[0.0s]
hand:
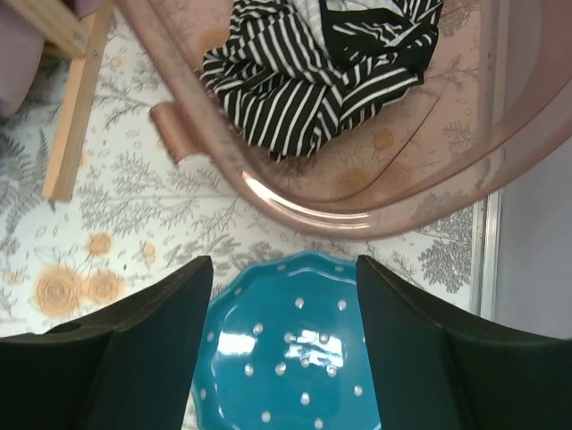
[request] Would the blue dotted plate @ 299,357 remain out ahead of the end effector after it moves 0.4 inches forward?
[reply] Yes.
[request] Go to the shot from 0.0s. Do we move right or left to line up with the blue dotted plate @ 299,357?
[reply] Right.
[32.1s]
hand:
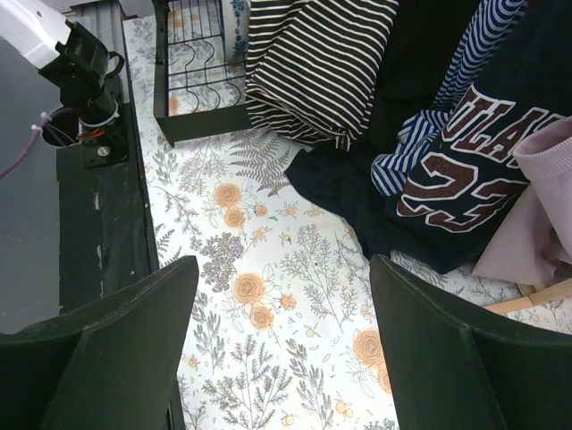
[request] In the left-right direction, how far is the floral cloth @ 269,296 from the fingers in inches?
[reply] 0.8 inches left.
